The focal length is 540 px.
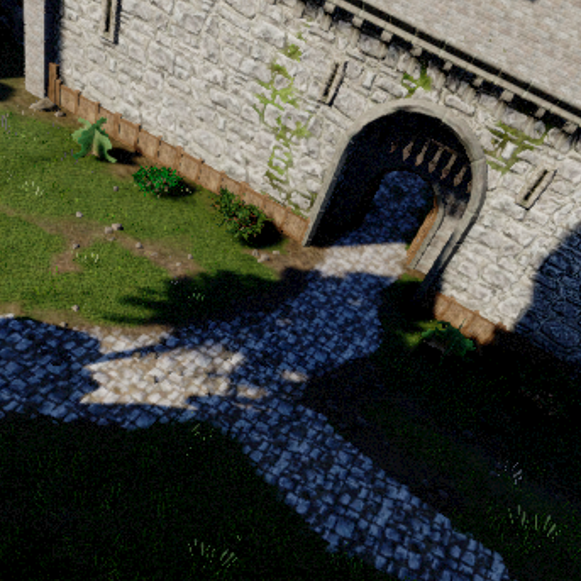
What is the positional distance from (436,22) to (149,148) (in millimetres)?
12018

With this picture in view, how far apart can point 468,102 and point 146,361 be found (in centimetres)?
1234

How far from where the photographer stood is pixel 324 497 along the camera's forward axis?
42.0 ft

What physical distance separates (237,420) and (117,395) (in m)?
3.20

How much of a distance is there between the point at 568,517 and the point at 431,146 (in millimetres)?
13534

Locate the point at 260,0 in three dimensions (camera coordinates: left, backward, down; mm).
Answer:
(997, -18786, -9204)

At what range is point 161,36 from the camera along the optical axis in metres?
20.8

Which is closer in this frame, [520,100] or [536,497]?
[536,497]

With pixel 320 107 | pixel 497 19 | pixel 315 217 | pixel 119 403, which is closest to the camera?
pixel 119 403

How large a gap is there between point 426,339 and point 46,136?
1644 cm

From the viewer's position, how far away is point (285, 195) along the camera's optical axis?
70.8ft

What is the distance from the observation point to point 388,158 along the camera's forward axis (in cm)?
2188

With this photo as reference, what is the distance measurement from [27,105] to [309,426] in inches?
701

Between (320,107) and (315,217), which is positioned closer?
(320,107)

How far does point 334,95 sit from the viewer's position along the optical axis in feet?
62.4

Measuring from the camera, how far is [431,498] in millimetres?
13309

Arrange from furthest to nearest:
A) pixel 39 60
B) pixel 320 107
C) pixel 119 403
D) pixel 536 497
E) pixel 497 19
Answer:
pixel 39 60 → pixel 320 107 → pixel 497 19 → pixel 536 497 → pixel 119 403

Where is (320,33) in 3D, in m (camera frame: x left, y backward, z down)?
(-0.96, -18.40, -8.05)

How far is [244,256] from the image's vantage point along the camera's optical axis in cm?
2020

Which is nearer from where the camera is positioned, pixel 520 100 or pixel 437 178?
pixel 520 100

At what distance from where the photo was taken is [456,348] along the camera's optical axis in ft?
63.3

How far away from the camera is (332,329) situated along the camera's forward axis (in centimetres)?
1861

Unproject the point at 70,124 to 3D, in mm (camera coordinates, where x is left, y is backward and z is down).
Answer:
(8987, -23023, -6599)
